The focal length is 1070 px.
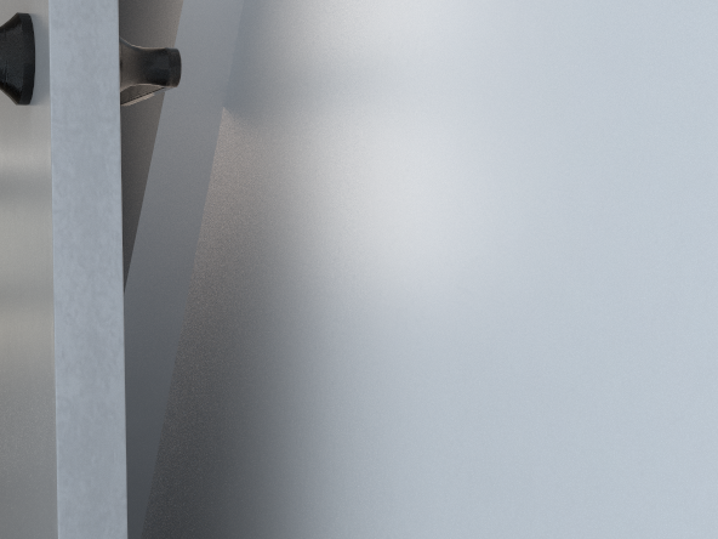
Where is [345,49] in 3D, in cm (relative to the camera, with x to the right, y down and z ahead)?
(-1, -15, 71)

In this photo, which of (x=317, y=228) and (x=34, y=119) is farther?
(x=317, y=228)

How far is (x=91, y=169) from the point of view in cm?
68

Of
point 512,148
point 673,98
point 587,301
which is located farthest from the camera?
point 512,148

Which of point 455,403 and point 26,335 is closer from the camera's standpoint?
point 455,403

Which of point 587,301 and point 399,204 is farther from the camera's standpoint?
point 399,204

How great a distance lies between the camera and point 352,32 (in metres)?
0.70

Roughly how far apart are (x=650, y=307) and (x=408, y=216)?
225mm

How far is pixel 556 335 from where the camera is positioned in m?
0.50

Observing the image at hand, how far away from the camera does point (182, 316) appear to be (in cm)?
108

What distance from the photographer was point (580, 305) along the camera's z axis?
48 cm

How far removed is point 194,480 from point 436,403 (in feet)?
1.68

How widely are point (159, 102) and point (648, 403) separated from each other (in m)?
0.60

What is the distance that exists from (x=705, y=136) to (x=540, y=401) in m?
0.17

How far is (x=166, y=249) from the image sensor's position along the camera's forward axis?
3.34 feet

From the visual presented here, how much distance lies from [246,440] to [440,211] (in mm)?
392

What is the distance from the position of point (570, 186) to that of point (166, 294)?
0.64 metres

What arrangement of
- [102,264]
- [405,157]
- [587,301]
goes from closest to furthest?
[587,301], [405,157], [102,264]

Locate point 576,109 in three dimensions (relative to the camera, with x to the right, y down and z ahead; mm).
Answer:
(99, -72, 475)

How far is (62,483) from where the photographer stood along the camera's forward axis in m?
0.68

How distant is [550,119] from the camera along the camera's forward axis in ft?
1.62

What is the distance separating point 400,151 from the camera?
0.64 meters

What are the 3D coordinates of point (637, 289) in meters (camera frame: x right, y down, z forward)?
(0.12, 0.01, 0.44)
